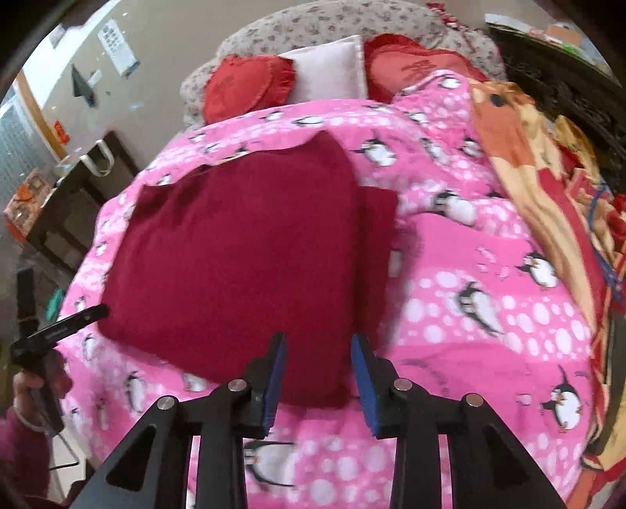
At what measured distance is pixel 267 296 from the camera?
0.634 ft

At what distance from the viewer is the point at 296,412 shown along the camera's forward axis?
17.0 centimetres

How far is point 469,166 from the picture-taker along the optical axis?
27.6 cm

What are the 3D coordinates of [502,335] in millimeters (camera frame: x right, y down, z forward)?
(146, 45, 142)

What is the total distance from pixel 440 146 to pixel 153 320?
44.5 centimetres

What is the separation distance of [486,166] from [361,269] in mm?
297

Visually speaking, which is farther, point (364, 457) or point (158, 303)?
point (158, 303)

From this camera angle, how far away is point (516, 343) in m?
0.150

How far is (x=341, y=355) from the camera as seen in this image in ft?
0.535

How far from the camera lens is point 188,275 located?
0.223 metres

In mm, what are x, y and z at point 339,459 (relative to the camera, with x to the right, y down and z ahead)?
(19, 138, 146)

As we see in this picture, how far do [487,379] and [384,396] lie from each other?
0.389 ft

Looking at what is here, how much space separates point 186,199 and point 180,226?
4.5 cm

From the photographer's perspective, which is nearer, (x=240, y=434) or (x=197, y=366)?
(x=240, y=434)

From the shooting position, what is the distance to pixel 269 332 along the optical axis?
0.184 meters

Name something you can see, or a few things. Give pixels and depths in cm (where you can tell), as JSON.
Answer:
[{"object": "quilt", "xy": [488, 320], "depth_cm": 15.1}, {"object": "orange patterned blanket", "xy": [548, 188]}, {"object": "white pillow", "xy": [328, 70], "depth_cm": 53.4}]

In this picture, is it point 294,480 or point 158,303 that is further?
point 158,303

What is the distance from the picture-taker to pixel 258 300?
0.638 ft
